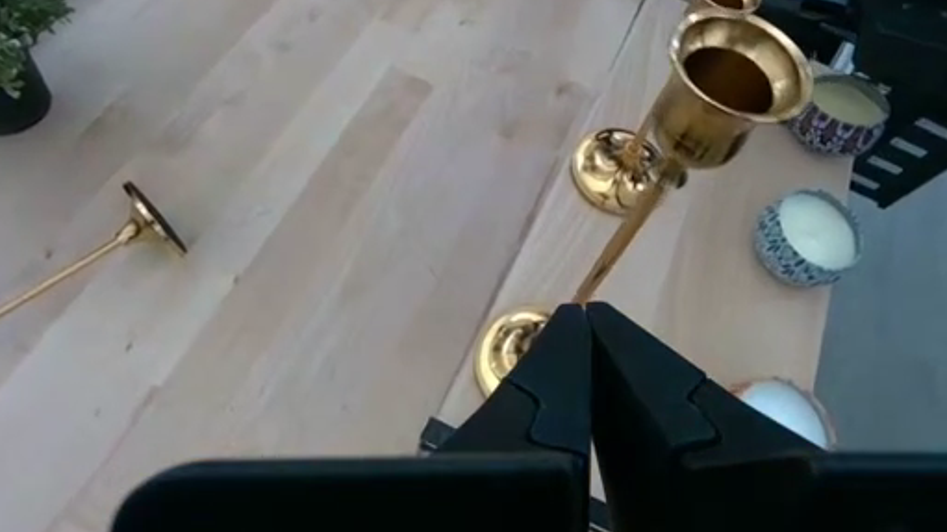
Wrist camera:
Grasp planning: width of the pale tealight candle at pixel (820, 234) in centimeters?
5.8 centimeters
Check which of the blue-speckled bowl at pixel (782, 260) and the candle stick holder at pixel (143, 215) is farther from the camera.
The candle stick holder
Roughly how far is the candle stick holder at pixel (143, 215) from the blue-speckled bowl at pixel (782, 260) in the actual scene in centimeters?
44.2 centimeters
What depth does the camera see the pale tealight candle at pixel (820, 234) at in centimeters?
38.8 centimeters
